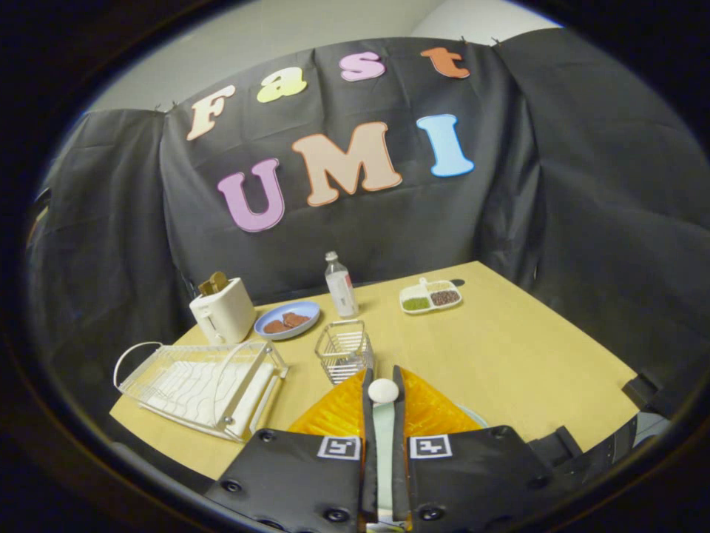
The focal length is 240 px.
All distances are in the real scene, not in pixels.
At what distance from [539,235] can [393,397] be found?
1.052 meters

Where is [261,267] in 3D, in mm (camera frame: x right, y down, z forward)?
(-394, 2, 966)

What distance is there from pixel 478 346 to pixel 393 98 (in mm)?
994

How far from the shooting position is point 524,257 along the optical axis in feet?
2.748

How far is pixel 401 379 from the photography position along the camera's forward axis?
114 mm

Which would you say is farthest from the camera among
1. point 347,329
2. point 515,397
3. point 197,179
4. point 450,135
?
point 197,179

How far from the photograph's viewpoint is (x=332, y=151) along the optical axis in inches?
31.67

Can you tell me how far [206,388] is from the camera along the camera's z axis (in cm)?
40.3

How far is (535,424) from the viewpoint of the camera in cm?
18.0

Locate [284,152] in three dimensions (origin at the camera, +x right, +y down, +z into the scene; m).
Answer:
(-0.285, -0.501, 0.816)

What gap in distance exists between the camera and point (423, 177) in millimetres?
806

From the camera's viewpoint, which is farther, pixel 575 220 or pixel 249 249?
pixel 249 249

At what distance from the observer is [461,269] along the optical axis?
0.794m

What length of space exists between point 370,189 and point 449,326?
0.609 metres

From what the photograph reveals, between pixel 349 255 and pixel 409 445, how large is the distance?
0.872m

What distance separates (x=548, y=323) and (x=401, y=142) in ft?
2.653

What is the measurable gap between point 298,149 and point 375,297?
687 millimetres

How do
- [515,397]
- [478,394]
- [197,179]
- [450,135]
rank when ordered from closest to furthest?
[515,397] → [478,394] → [450,135] → [197,179]

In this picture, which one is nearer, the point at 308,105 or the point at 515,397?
the point at 515,397

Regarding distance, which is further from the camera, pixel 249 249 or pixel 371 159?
pixel 249 249

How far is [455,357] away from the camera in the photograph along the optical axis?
1.262 feet

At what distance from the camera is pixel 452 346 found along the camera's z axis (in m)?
0.416

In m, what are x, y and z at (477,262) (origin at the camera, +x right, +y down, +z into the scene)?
(0.449, -0.021, 0.815)
